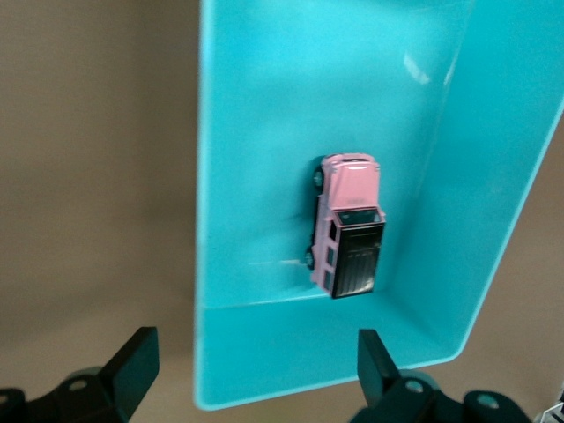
i need the depth for pixel [144, 118]

about 24.2 cm

which one is more distant pixel [148, 339] or pixel [440, 33]

pixel [440, 33]

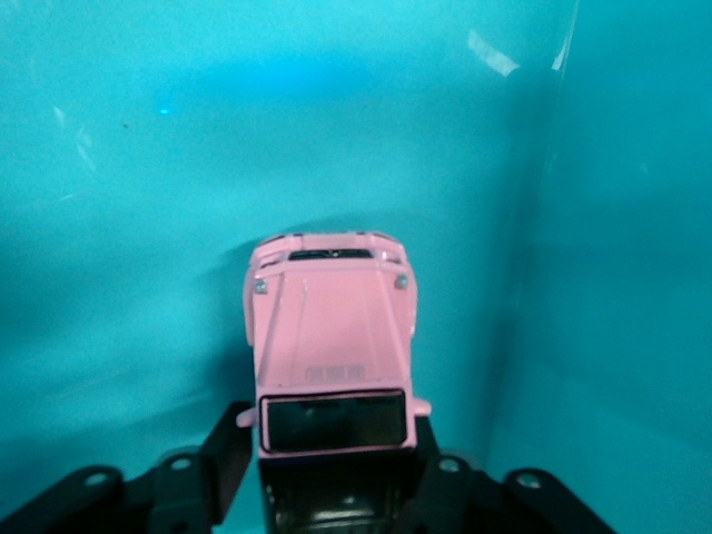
i need the depth for pixel [565, 443]

about 15.8 cm

which one is more distant pixel [329, 339] or pixel [340, 185]

pixel [340, 185]

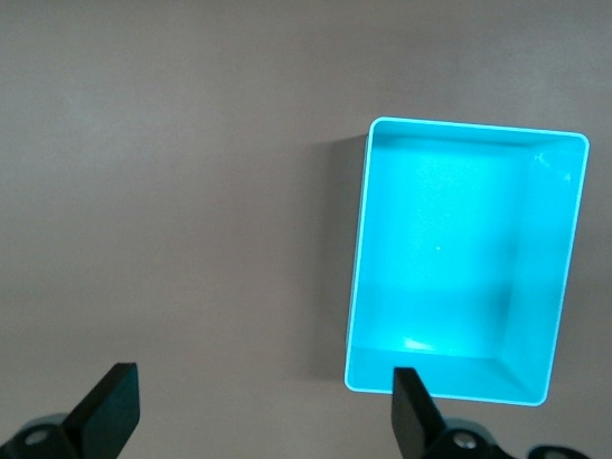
i need the depth for pixel [257, 337]

about 61.6 cm

